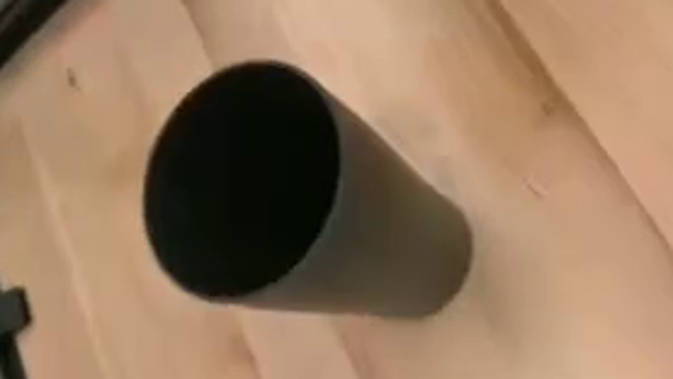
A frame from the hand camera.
Q1. Between the tall black cup near (295, 198) and point (198, 185), which is at greater depth?
A1. the tall black cup near (295, 198)

Q2. Find out if point (227, 198) is farther than 14 inches from the camera
A2. no

Q3. what depth is point (258, 173) at
I need it in inches.
A3. 11.3 inches

Q4. how far is point (30, 300) from the tall black cup near (295, 198) in real life
I need it in inches.
A4. 9.3 inches

Q5. Estimate the camera's range to point (450, 83). I need it in inches.
A5. 14.1 inches

Q6. What's the distance to point (105, 188) from the camera position? I need it in inches.
A6. 17.8 inches

